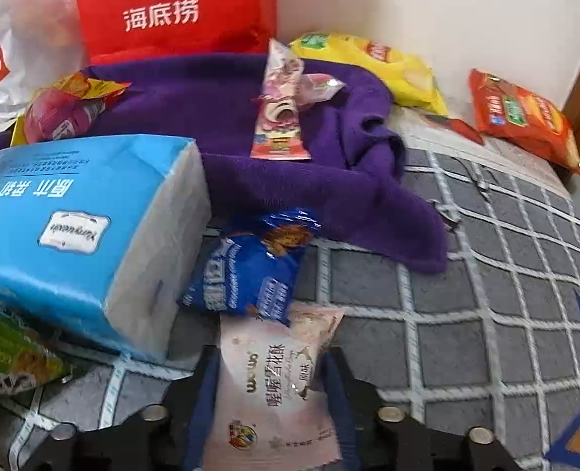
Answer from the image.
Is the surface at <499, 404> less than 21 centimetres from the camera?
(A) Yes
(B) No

A

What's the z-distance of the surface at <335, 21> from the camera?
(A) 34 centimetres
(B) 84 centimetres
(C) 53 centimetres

A

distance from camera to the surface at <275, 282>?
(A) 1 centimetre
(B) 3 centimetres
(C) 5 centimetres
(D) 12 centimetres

D

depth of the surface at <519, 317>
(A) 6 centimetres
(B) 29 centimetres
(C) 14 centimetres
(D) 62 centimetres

C

